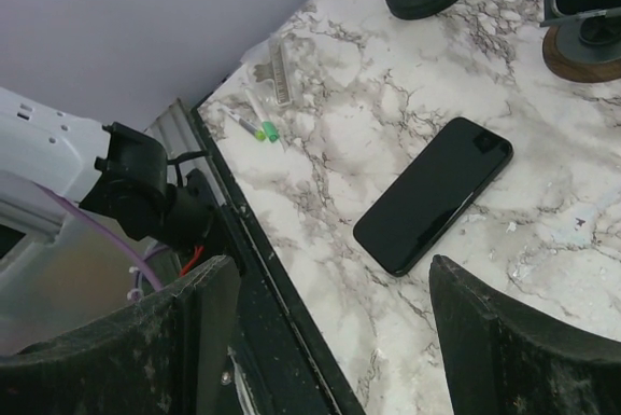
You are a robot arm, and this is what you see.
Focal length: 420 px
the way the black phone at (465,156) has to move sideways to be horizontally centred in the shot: left.
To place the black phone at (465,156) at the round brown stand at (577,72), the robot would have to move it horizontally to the right in the image.
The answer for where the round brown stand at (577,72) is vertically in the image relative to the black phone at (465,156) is up.
